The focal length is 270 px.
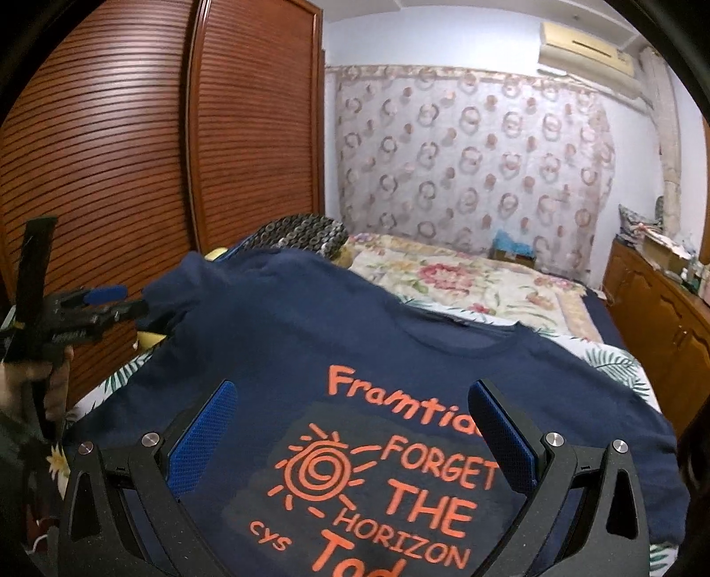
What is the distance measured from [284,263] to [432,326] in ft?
0.689

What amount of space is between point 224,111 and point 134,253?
55.1cm

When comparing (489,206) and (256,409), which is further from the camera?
(489,206)

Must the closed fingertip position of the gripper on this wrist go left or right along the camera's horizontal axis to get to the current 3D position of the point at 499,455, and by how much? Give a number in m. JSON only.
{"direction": "right", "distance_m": 0.052}

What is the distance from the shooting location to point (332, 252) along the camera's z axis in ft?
1.543

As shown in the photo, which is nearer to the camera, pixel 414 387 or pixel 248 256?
pixel 414 387

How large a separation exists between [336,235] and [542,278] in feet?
3.750

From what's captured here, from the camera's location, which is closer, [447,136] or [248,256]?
[248,256]

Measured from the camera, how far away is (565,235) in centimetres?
150.3

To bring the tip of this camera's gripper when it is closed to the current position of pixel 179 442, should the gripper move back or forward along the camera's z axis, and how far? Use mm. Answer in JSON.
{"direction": "back", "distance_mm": 65}

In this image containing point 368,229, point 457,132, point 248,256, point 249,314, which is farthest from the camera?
point 368,229

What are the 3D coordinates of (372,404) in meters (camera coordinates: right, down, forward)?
(0.018, 0.087, 0.232)

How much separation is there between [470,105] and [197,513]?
7.380 ft

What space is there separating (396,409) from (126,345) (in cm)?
82.4

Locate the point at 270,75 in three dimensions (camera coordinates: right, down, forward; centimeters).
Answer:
(-33.0, -92.1, 79.3)

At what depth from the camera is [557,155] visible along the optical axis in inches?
51.70

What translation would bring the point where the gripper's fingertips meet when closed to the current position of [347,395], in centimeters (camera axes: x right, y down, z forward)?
(-0.5, 4.5, 11.2)

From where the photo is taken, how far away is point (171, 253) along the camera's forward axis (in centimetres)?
74.9

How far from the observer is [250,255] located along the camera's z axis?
0.385 meters

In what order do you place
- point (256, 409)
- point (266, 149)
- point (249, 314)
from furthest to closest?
point (266, 149) → point (249, 314) → point (256, 409)

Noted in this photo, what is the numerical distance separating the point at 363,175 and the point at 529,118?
4.586 ft

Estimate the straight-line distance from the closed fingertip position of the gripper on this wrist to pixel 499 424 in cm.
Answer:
7.0

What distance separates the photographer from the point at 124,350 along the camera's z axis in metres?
0.622

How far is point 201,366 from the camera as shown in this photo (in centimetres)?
25.2

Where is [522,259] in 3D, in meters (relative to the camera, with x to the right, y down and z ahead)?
(1.118, -0.297, 1.560)

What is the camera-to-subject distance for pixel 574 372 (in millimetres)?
237

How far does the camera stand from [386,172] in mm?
1971
